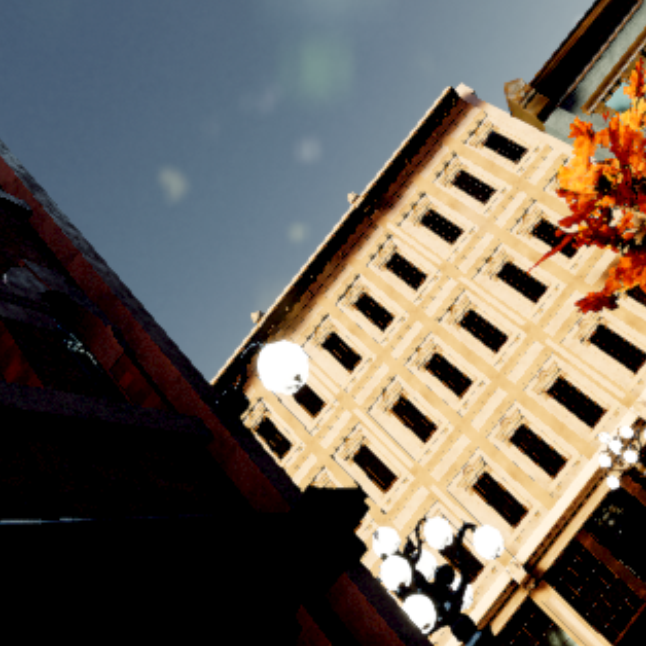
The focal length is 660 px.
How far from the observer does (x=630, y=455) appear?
1408 cm

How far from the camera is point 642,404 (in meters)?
16.9

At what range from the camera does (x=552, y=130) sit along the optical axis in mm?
19167

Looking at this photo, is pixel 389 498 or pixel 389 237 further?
pixel 389 237

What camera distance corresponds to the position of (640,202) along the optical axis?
1647cm

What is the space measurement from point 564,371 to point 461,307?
324cm

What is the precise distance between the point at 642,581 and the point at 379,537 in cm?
1419

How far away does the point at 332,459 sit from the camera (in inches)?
802

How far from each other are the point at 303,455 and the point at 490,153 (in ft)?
35.9

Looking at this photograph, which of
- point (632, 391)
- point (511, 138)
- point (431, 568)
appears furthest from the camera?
point (511, 138)

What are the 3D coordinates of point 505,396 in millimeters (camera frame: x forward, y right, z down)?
(18742, 4941, 1782)

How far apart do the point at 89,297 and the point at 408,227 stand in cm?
1727

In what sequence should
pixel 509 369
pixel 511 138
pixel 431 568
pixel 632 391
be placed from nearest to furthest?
1. pixel 431 568
2. pixel 632 391
3. pixel 509 369
4. pixel 511 138

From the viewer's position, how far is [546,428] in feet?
60.1

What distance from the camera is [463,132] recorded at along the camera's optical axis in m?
20.7

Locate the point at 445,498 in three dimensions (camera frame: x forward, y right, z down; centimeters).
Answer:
(1885, 325, 443)

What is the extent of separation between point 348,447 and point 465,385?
12.7 feet

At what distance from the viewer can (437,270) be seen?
20.3 meters

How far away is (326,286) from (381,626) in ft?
60.5

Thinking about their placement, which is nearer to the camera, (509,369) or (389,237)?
(509,369)

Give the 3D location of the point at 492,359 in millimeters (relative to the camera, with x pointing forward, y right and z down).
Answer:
(19119, 4754, 822)

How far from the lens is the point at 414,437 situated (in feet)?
64.5

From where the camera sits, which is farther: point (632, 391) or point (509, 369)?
point (509, 369)
